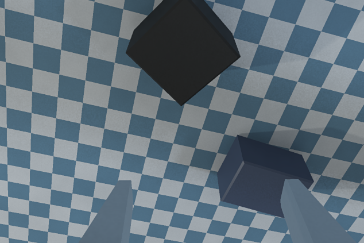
the cube at [182, 46] horizontal offset from tool tip: 0.5 centimetres to the left
fingers to the cube at [182, 46] forward along the approach axis: 8.1 centimetres
